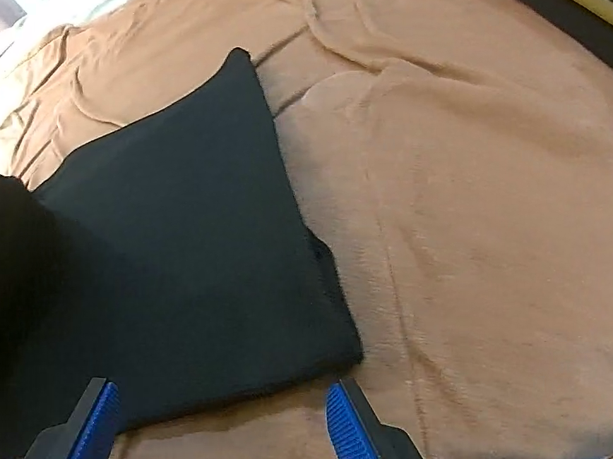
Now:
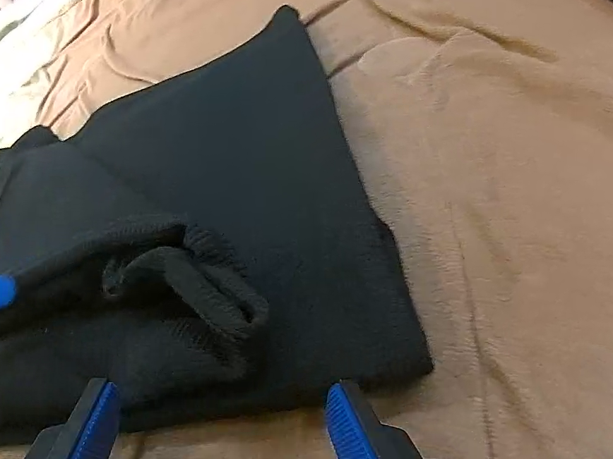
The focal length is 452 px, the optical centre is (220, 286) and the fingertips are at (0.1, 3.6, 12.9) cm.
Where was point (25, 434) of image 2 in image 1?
[20, 446]
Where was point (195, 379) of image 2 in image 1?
[171, 381]
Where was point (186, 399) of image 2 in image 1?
[163, 400]
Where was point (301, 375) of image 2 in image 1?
[258, 371]
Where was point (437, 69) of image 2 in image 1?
[373, 100]
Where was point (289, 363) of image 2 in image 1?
[248, 362]
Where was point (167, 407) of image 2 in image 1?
[148, 409]
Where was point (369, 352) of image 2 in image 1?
[310, 349]
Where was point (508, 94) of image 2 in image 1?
[438, 118]
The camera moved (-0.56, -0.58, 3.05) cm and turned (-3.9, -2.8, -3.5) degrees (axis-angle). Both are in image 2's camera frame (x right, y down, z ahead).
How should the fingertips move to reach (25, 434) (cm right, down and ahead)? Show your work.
In image 1: (20, 446)
Lens distortion: too large to triangulate
Estimated depth: about 20.7 cm
Right of the camera: about -10.0 cm
Down from the camera: about 7.6 cm
From the fingertips = (right, down, depth) - fingertips = (-10.0, 7.6, 20.7) - (0.1, 3.6, 12.9) = (-10.1, 4.0, 7.8) cm
Would closing now pinch that exact spot? no
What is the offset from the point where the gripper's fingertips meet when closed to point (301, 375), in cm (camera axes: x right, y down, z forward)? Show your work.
In image 1: (258, 371)
Lens distortion: small
Corrected for the turn = (258, 371) rotated by (3.9, 2.8, 3.5) degrees = (276, 343)
Shift in y = 343 - 375 = -32 px
Pixels from centre = 343 - 286 = 57 px
Depth = (focal length * move down - pixels from centre * move ahead) / shift = (452 * (-0.58) - 57 * 3.05) / (-32) = (-262.16 - 173.85) / (-32) = -436.01 / (-32) = 13.6 cm
Right of the camera = (x - centre x) * depth / focal length = (301 - 220) * 13.6 / 452 = 2.4 cm
Down from the camera = (y - centre y) * depth / focal length = (375 - 286) * 13.6 / 452 = 2.7 cm
From the fingertips = (right, down, depth) - fingertips = (2.4, 2.7, 13.6) - (0.1, 3.6, 12.9) = (2.3, -0.9, 0.7) cm
Would closing now pinch that exact spot? maybe
